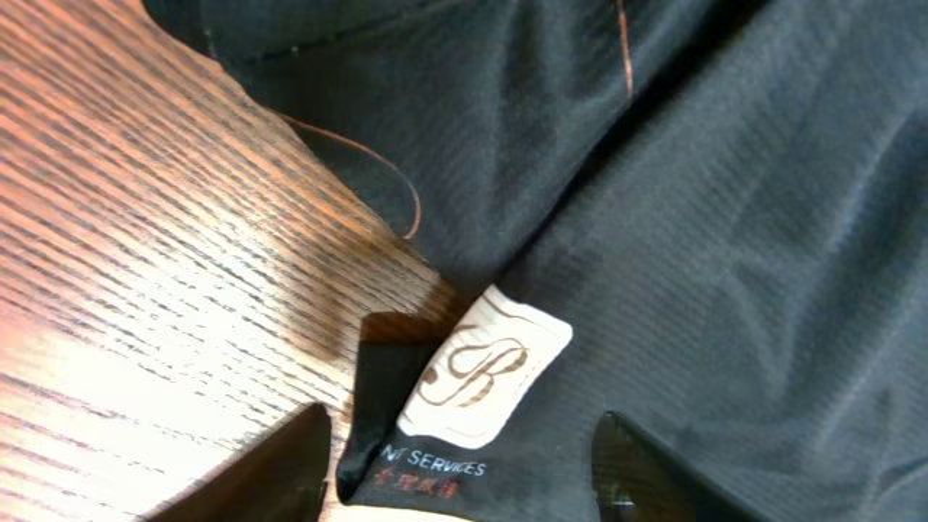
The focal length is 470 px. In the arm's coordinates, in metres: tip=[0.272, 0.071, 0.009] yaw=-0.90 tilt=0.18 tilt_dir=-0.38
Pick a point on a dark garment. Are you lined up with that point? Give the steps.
Dark garment: at (775, 316)
Going straight down, the gripper lands at: (456, 408)
Gap right in the image ~ 0.082 m
Gap up in the image ~ 0.012 m
Image right, in the arm's axes = (cos(yaw), sin(yaw)) = (cos(-0.90), sin(-0.90)) = (0.622, -0.783)
Image up, in the arm's axes = (-sin(yaw), cos(yaw)) = (0.783, 0.622)
Move = gap right * image right + gap up * image up = 0.082 * (0.622, -0.783) + 0.012 * (0.783, 0.622) = (0.060, -0.057) m
Goal = tip + move = (0.272, 0.071) + (0.060, -0.057) = (0.332, 0.014) m
Length of the move = sqrt(0.060**2 + (-0.057)**2) = 0.083 m
Lined up (within 0.02 m)? 0.083 >= 0.02, so no
